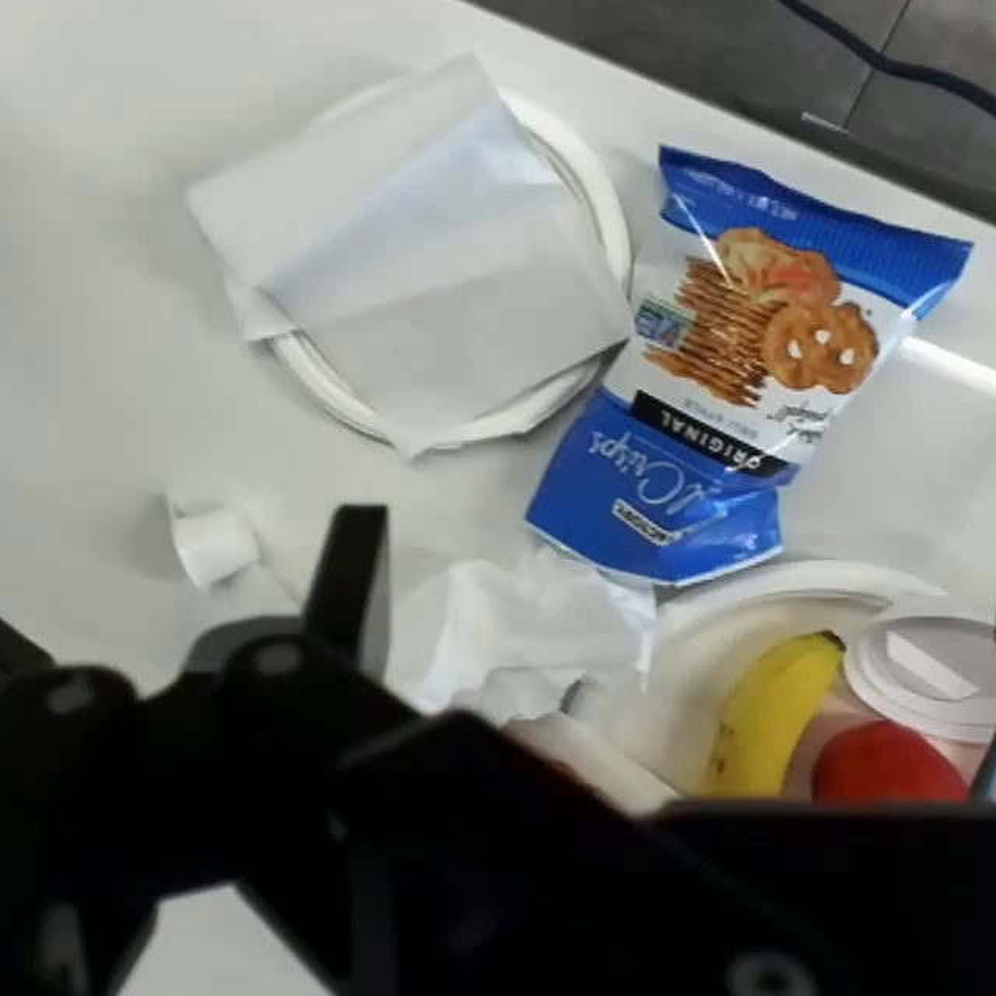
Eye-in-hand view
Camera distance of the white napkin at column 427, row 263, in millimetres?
458 millimetres
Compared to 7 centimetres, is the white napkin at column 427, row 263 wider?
yes
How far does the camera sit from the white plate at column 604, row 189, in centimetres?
45.8 centimetres
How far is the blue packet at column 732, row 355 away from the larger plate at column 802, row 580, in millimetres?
123 millimetres
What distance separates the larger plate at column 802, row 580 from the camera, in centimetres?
50.7 centimetres
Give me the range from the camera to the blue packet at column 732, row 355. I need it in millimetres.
444 millimetres
